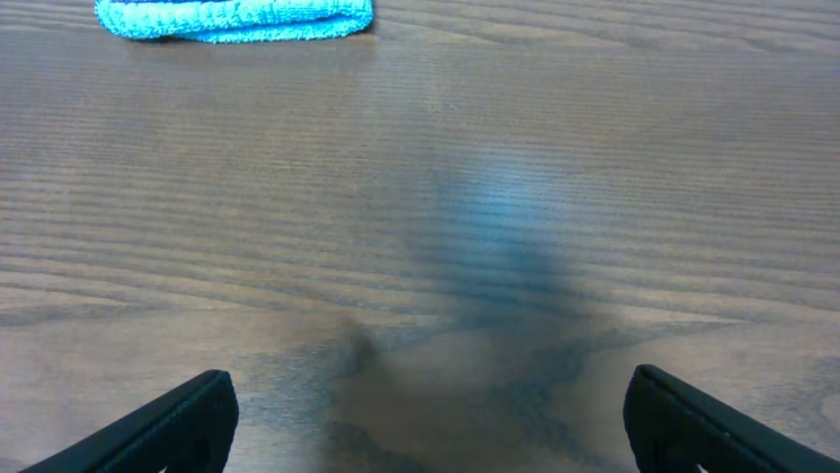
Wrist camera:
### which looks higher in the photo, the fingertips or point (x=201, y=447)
The fingertips

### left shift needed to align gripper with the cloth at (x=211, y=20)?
Yes

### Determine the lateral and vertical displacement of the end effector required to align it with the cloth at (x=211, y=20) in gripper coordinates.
Left 0.125 metres and up 0.077 metres

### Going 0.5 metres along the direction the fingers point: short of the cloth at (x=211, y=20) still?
No

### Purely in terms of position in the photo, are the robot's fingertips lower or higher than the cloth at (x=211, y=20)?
Lower

